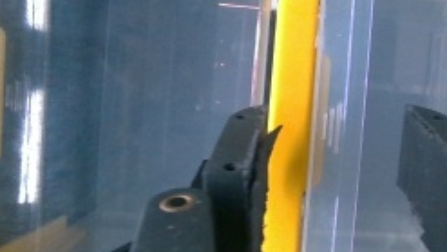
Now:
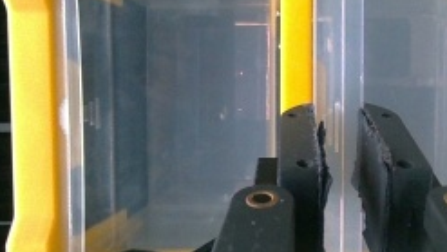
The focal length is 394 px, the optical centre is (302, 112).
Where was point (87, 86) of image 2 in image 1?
[10, 58]
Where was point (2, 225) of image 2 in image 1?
out of view
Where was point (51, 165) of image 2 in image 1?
out of view
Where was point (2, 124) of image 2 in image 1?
out of view
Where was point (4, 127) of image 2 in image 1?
out of view
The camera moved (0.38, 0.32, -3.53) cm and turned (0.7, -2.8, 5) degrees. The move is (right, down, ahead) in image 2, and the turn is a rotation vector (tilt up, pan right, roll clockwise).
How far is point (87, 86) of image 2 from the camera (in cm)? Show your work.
Match in image 1: (10, 58)
Lens distortion: small
Without the rotation = (10, 58) rotated by (-0.7, 2.8, -5) degrees = (36, 89)
Shift in x = 36 - 87 = -51 px
Pixels from centre = 36 - 302 = -266 px
Depth = (focal length · move right - pixels from centre · move ahead) / shift = (394 · 0.38 - (-266) · (-3.53)) / (-51) = (149.72 - 938.98) / (-51) = -789.26 / (-51) = 15.5 cm
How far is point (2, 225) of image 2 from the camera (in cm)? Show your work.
Match in image 1: out of view, so can't triangulate
Depth ≈ 185.4 cm
